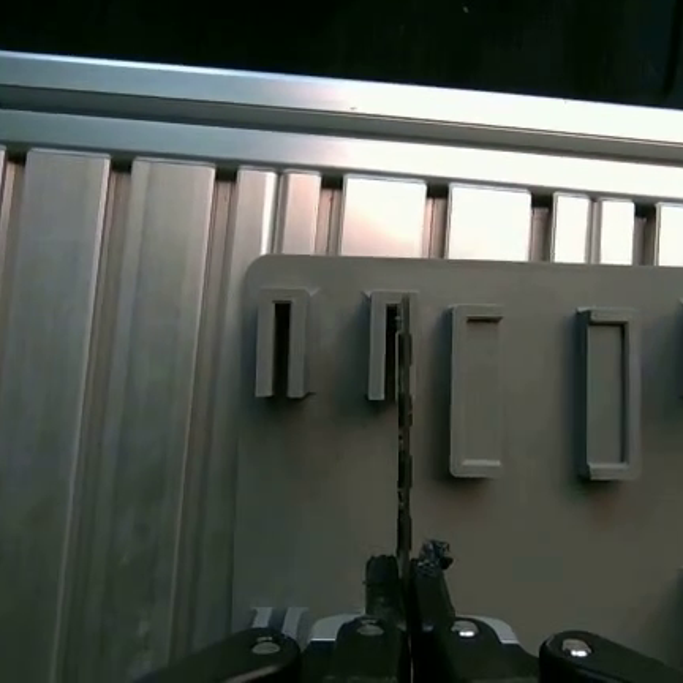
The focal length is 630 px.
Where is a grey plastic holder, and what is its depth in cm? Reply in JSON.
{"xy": [607, 445], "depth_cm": 21.4}
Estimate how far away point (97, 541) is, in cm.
22.1
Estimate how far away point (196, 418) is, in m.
0.224
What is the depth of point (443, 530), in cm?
21.8
